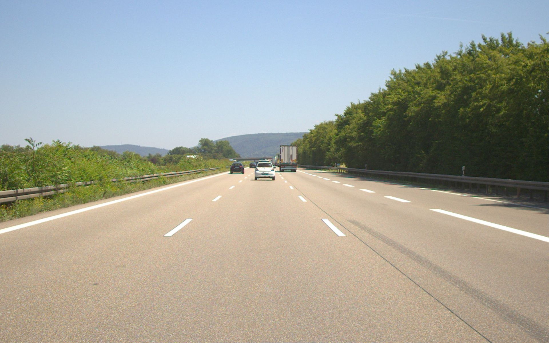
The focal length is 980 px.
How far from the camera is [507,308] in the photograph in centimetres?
1006

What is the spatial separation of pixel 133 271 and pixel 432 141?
6715 centimetres

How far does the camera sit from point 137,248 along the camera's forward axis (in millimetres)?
16863

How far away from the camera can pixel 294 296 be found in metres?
10.9

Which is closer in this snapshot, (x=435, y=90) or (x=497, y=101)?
(x=497, y=101)

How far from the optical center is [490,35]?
196ft

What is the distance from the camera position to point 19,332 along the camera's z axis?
859 cm

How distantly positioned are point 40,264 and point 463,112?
48.2m

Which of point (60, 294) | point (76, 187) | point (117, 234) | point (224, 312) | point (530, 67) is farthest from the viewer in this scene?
point (530, 67)

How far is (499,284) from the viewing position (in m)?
12.1

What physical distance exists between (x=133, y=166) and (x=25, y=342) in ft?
157

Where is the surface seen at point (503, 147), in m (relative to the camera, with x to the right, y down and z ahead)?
(12.85, -1.16, 54.65)

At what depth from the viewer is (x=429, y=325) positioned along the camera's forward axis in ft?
29.5

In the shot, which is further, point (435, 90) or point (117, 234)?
point (435, 90)

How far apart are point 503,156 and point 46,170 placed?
3129 cm

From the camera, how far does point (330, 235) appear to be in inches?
782

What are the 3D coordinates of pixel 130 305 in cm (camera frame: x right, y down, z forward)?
(-148, 142, 1019)

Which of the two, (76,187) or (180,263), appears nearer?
(180,263)

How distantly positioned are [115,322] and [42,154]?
75.3 ft

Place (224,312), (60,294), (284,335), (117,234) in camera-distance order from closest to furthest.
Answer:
1. (284,335)
2. (224,312)
3. (60,294)
4. (117,234)

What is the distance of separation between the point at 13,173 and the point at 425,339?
20.7 metres

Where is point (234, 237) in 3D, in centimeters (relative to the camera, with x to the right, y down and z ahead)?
(-77, 136, 1936)

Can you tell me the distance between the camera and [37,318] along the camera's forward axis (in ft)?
30.8
